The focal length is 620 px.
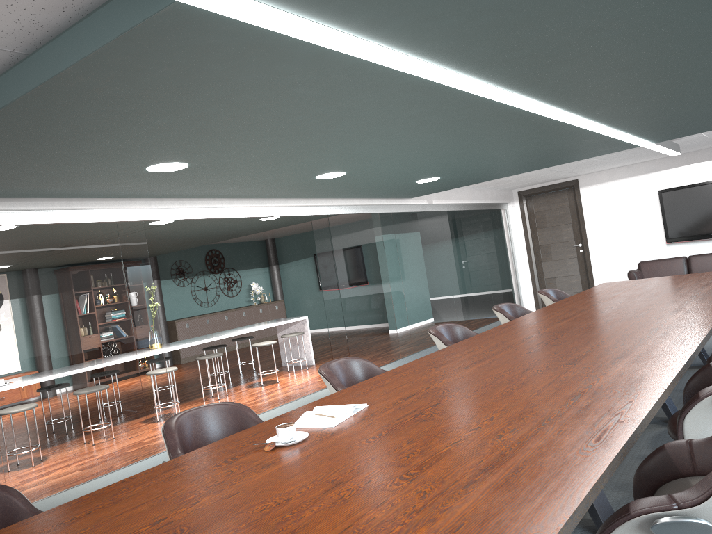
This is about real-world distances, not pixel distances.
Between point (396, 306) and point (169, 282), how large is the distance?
601 centimetres

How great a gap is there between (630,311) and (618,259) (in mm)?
6269

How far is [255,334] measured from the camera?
13.0 m

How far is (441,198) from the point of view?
8593mm

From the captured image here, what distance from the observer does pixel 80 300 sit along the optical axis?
4338 millimetres

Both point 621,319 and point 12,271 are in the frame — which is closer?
point 621,319

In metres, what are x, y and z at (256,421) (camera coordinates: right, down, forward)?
(-0.43, 0.66, 2.64)

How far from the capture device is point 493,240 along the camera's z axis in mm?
10034

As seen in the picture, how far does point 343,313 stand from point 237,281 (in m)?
7.03

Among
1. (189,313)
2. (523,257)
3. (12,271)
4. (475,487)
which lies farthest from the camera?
(189,313)

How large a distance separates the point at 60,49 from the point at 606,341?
2.66 meters

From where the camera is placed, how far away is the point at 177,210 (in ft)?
16.7

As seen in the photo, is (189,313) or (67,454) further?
(189,313)

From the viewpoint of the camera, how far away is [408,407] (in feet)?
7.56

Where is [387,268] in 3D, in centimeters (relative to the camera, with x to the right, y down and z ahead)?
(38, 1, 747)

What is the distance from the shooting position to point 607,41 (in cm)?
259

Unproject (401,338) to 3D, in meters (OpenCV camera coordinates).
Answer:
(0.56, 0.87, 7.52)

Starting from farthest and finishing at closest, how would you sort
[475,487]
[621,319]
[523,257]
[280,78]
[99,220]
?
[523,257] > [99,220] > [621,319] > [280,78] > [475,487]

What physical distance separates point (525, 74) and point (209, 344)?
33.1ft

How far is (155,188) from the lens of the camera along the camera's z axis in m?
4.39

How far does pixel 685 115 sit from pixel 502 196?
5.54 metres

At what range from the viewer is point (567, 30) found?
238cm

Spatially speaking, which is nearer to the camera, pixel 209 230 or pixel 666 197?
pixel 209 230
